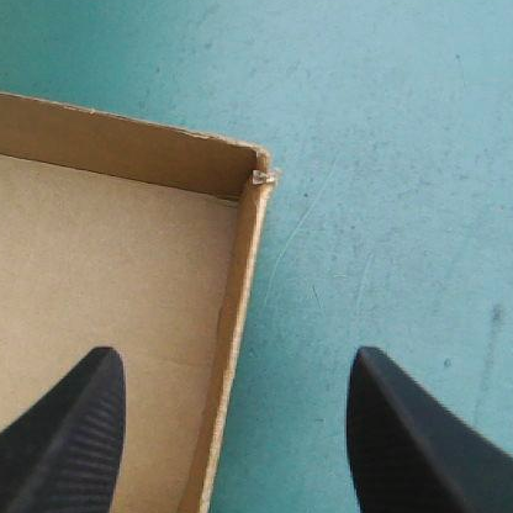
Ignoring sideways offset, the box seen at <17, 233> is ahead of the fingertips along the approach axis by 0.208 meters.
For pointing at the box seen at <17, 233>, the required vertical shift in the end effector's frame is down.
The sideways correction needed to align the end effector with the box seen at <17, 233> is 0.115 meters left.
